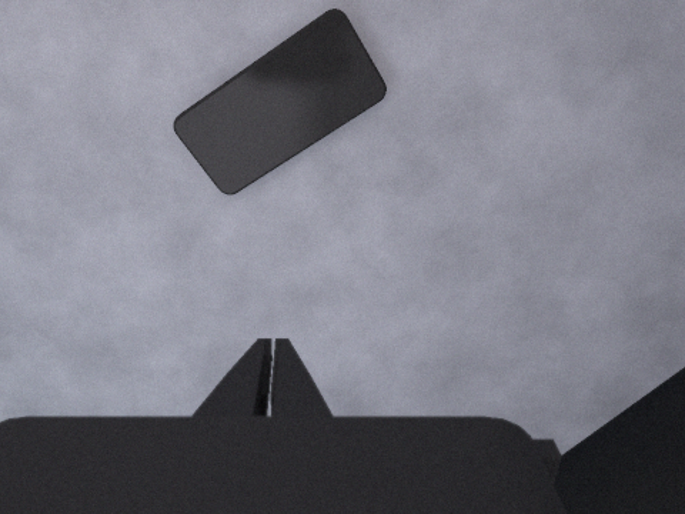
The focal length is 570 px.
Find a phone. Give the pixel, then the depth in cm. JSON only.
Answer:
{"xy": [281, 103], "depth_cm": 39.0}

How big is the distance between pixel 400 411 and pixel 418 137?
0.858ft

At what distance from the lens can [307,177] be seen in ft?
1.392

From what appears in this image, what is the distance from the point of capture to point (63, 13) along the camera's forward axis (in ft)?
1.189

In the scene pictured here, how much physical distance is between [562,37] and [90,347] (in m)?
0.442

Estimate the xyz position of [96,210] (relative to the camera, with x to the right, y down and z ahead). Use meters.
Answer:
(-0.189, -0.035, 0.426)

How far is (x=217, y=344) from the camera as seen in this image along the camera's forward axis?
1.605ft

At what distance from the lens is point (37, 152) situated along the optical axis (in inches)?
15.85

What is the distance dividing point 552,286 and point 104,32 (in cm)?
39.1

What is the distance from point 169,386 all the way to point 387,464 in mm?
442

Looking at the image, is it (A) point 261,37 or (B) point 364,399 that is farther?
(B) point 364,399

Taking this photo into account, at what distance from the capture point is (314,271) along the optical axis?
1.514 ft

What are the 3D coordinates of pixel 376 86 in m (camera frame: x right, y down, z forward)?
(0.023, -0.116, 0.389)

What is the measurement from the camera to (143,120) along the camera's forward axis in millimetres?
397

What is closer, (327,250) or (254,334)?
(327,250)

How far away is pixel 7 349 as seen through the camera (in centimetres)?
47.9

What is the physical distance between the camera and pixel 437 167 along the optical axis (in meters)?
0.427

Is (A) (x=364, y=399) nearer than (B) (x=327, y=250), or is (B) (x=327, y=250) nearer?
(B) (x=327, y=250)
